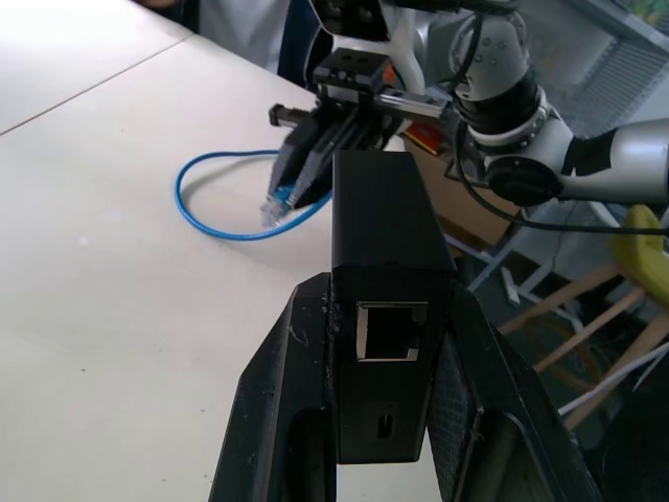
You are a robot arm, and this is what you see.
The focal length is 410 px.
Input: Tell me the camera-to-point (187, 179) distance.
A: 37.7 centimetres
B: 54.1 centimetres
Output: A: 37.7 centimetres
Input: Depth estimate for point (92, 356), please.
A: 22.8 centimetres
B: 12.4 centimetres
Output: A: 22.8 centimetres
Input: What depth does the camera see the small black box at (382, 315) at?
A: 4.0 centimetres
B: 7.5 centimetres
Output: B: 7.5 centimetres
